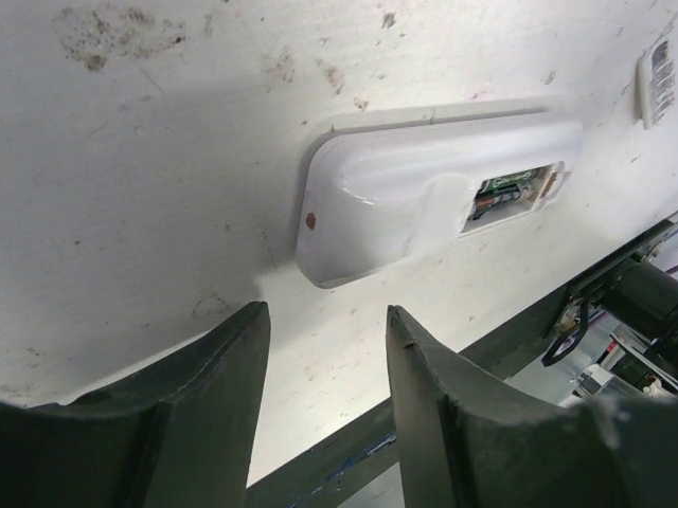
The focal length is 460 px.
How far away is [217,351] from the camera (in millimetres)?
100

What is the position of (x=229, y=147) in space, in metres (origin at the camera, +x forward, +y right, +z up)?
(0.112, -0.027, 0.026)

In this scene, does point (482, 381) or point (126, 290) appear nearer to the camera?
point (482, 381)

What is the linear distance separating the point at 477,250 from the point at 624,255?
0.906 ft

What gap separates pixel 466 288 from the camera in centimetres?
25.5

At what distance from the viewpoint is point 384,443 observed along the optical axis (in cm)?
33.1

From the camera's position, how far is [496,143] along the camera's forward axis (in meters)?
0.153

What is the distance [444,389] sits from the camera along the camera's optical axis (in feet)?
0.253

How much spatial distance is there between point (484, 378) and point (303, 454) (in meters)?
0.200

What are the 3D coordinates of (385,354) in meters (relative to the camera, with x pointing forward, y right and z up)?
(0.242, 0.024, -0.053)

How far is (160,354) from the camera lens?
140 mm

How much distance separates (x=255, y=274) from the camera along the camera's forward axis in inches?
5.71

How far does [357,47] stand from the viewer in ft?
0.385

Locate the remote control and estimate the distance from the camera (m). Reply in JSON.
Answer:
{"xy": [394, 202], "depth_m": 0.131}

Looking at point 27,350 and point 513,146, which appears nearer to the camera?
point 27,350

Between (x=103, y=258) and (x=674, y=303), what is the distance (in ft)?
1.508

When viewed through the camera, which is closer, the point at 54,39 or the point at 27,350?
the point at 54,39

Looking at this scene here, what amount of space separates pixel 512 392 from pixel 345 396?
0.575ft
